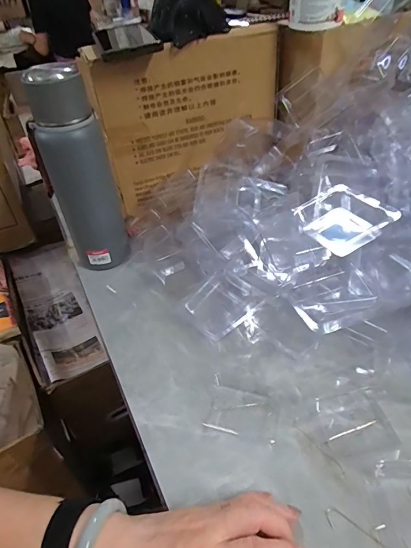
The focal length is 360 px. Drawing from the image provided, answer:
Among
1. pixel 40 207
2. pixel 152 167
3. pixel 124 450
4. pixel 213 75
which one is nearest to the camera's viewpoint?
pixel 213 75

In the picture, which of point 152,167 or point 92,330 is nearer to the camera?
point 152,167

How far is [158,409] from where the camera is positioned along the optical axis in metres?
0.39

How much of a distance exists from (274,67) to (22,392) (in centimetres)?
98.6

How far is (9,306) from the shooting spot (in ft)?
3.14

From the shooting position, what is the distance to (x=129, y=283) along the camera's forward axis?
551 mm

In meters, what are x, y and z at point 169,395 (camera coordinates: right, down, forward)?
(-0.040, 0.135, 0.405)

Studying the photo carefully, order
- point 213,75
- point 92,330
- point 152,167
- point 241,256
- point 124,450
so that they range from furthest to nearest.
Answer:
1. point 124,450
2. point 92,330
3. point 152,167
4. point 213,75
5. point 241,256

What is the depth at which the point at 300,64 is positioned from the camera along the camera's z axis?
1.761ft

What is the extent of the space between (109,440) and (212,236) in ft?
2.76

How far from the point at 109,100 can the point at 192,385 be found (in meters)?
0.40

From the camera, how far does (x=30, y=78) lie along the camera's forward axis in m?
0.41

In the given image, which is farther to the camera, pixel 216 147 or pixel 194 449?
pixel 216 147

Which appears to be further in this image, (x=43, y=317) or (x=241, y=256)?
(x=43, y=317)

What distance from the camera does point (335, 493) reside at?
323mm

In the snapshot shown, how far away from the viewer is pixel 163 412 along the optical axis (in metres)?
0.39

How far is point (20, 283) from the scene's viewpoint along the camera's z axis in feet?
3.73

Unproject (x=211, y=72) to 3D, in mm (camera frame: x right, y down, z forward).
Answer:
(8, -298, 539)

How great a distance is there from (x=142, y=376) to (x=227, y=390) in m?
0.10

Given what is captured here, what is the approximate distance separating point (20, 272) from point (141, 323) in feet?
2.82

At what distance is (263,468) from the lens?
0.34 meters

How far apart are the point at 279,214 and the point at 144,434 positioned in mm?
306

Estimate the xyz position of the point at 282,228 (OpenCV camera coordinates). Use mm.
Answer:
(99, -59, 472)
